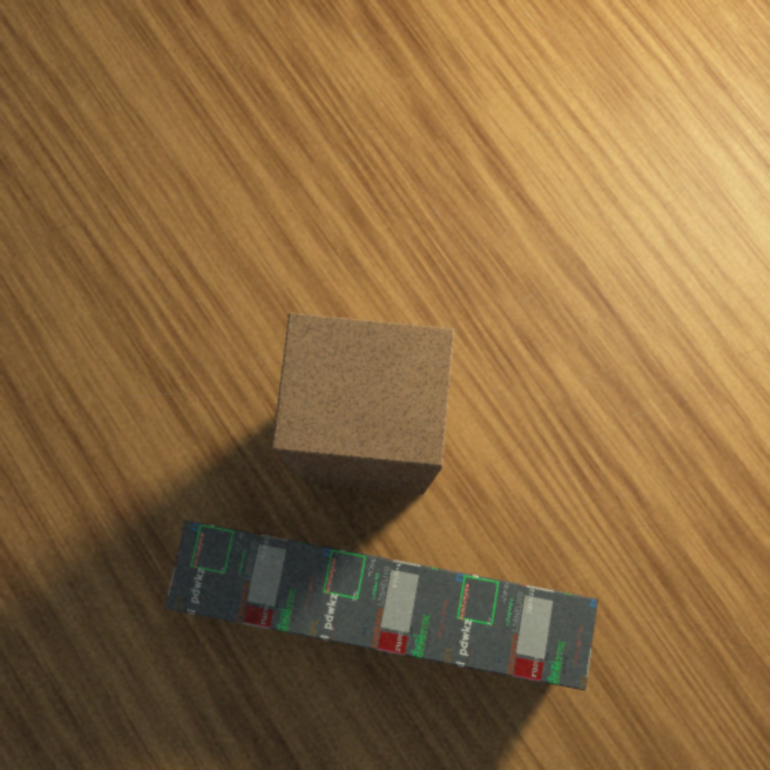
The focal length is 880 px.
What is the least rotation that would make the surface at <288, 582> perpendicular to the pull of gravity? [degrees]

About 0 degrees

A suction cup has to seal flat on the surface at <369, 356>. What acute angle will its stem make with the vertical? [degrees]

About 0 degrees

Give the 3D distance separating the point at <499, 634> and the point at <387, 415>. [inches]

About 5.9 in

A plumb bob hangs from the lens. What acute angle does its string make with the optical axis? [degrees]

About 11 degrees

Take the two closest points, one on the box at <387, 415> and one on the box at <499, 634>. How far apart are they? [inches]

About 1.3 in

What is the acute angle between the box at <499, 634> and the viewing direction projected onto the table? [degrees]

About 80 degrees

